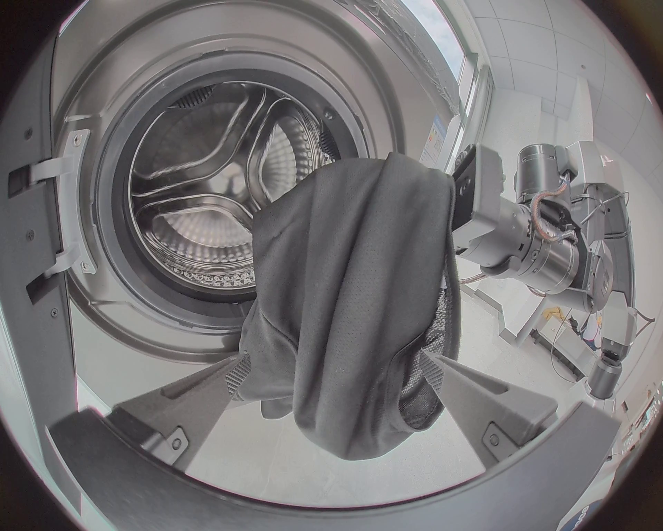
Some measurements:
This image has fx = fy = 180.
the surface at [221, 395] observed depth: 6.3 cm
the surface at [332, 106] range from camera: 15.0 cm
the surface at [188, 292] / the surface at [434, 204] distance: 29.6 cm
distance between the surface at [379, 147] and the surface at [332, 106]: 9.1 cm
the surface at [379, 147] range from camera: 21.3 cm
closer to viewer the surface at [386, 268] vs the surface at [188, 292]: the surface at [386, 268]
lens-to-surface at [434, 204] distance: 9.4 cm
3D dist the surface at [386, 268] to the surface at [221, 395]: 10.7 cm
